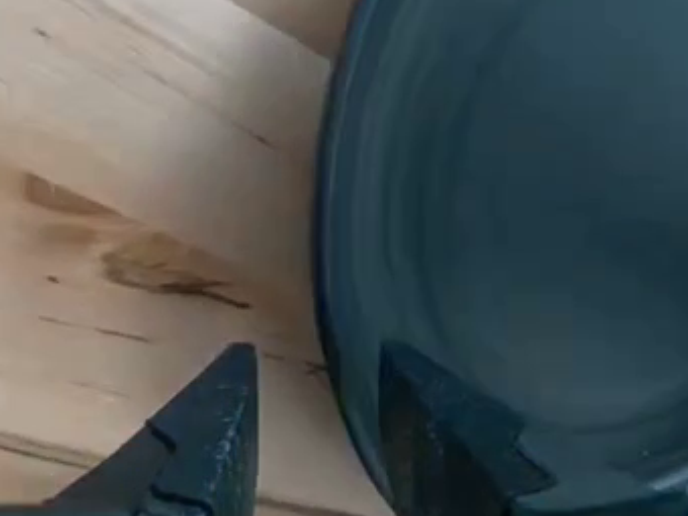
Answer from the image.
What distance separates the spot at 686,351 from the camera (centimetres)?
18.2 centimetres
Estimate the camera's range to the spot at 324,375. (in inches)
5.8 inches
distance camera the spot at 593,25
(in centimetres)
15.0 centimetres
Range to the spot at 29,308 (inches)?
4.6 inches
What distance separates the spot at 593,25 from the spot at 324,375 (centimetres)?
9.7 centimetres
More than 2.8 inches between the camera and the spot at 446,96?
Yep
